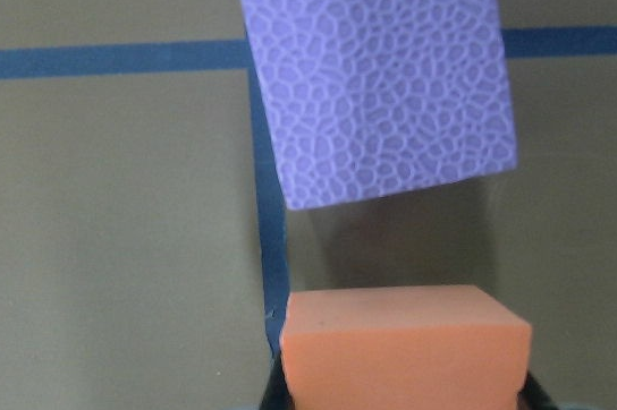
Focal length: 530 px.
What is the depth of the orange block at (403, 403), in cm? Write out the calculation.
Physical size ~ 5.4 cm
Edges: (295, 403), (515, 403)
Size in the image = 515 - 295 = 220 px
Distance from the camera = focal length * physical size / size in the image = 530 * 5.4 / 220 = 13.0 cm
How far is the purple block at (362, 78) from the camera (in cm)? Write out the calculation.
Physical size ~ 5.7 cm
Edges: (262, 95), (503, 55)
Size in the image = sqrt((503 - 262)**2 + (95 - 55)**2) = 244 px
Distance from the camera = focal length * physical size / size in the image = 530 * 5.7 / 244 = 12.4 cm
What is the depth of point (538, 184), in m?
0.20
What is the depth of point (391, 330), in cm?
13.1
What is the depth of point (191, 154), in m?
0.19
